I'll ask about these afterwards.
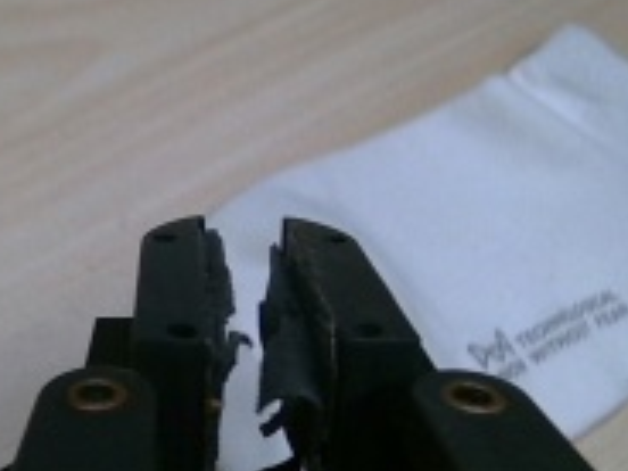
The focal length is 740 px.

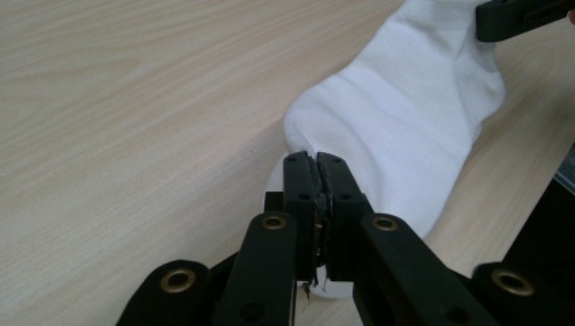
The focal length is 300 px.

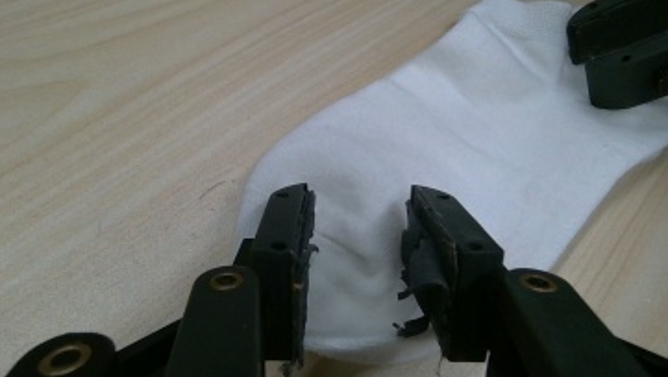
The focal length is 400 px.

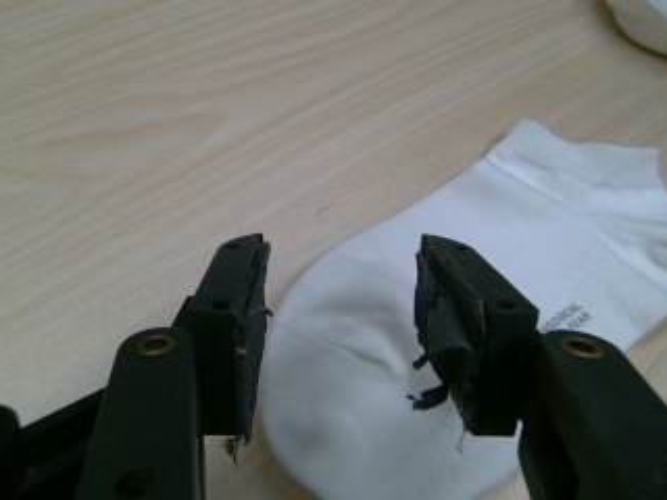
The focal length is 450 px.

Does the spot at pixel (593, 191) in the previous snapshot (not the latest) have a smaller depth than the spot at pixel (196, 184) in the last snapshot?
Yes
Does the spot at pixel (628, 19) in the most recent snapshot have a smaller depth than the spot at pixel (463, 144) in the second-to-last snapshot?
No
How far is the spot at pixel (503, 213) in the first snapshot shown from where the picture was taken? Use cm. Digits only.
19.3
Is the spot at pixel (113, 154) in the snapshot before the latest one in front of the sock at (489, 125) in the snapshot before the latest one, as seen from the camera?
Yes
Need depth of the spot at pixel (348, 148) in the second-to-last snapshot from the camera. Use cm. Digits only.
11.4
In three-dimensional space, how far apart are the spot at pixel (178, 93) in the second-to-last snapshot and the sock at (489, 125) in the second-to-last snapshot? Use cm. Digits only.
10.8
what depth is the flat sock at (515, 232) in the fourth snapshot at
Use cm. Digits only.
17.2
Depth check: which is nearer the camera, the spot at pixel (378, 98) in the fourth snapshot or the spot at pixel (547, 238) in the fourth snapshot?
spot at pixel (547, 238) in the fourth snapshot
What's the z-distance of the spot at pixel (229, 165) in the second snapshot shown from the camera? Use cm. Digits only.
16.7
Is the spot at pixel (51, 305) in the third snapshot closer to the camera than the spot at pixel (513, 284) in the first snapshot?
Yes
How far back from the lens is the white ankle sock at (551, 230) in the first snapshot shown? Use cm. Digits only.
19.3
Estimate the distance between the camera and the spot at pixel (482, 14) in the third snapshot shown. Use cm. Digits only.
17.2
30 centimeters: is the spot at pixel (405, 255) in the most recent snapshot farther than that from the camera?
No
